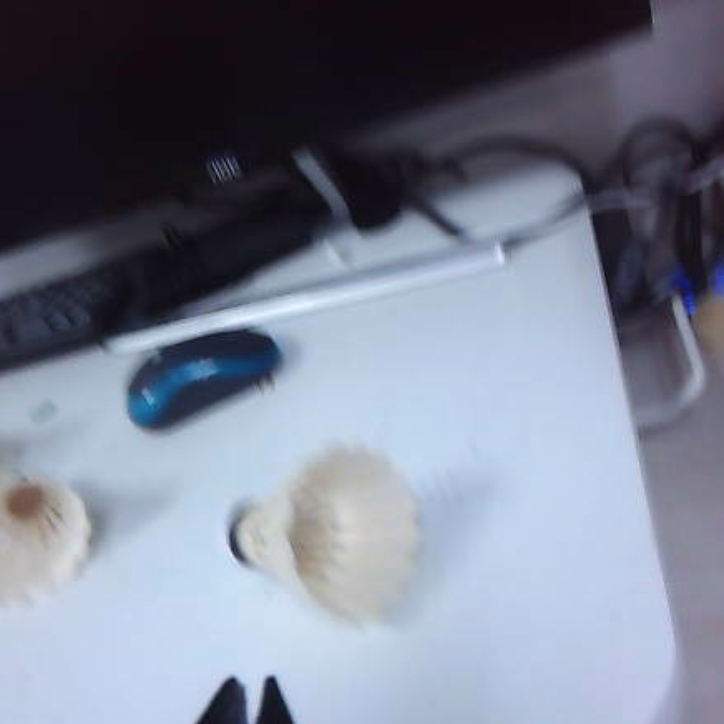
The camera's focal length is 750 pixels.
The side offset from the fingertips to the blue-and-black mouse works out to 7.3 centimetres left.
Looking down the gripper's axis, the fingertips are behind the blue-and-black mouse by 30.6 centimetres.
